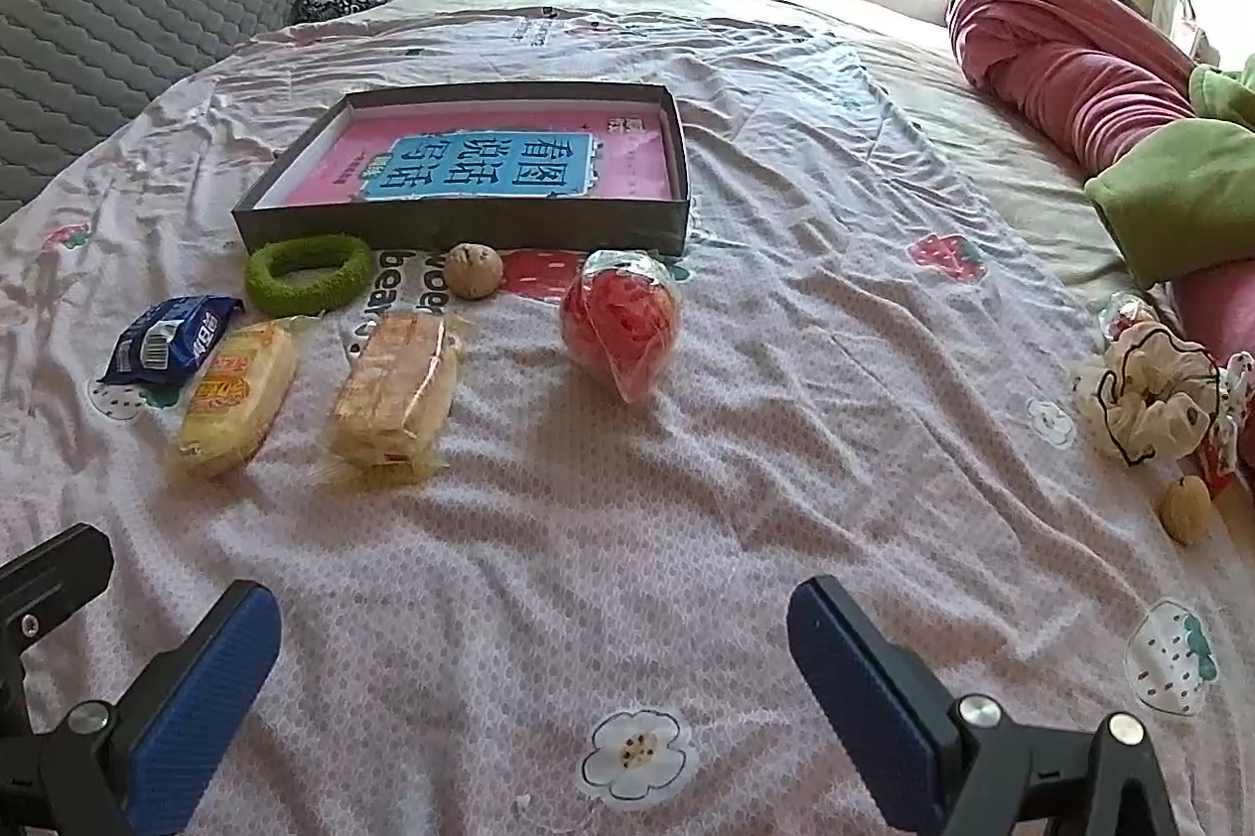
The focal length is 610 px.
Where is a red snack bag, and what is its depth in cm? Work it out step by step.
Location: (618, 312)
Edge pixels: (593, 371), (655, 259)
Size in the image = sqrt((655 - 593)^2 + (371 - 259)^2) = 128 px
Real size ≈ 5.3 cm
Depth = focal length * real size / size in the image = 610 * 5.3 / 128 = 25.3 cm
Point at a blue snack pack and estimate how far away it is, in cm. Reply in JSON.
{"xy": [176, 335], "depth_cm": 29.2}
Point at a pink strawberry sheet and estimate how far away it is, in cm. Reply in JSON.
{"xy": [860, 410], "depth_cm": 25.0}
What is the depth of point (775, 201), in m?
0.391
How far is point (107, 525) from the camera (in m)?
0.218
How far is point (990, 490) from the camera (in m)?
0.207
